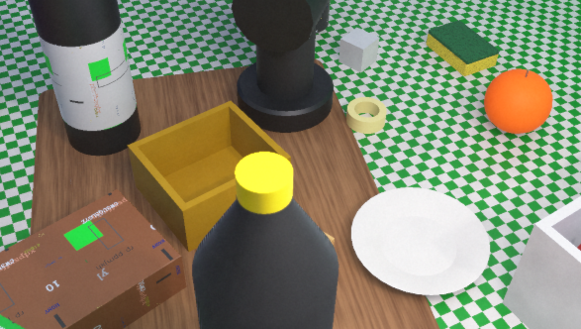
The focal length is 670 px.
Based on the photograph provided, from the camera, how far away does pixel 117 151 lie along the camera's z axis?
0.804 m

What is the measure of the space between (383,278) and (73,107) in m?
0.391

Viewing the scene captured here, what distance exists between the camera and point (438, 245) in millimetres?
705

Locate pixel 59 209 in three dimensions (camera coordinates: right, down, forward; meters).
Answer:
(-0.254, 0.050, 0.739)

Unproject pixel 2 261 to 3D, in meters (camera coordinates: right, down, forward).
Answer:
(-0.267, 0.090, 0.624)

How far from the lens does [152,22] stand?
101.3 cm

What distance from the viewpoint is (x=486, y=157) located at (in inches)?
31.94

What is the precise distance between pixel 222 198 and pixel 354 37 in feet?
1.181

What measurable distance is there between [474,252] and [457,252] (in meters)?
0.018

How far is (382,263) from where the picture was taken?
68.0cm

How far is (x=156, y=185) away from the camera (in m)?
0.692

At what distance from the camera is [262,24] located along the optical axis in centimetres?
74.2

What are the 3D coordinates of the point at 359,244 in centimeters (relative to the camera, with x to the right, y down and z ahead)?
(7.2, 8.3, 69.1)

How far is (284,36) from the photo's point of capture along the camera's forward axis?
0.743 meters

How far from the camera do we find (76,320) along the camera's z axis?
579 millimetres
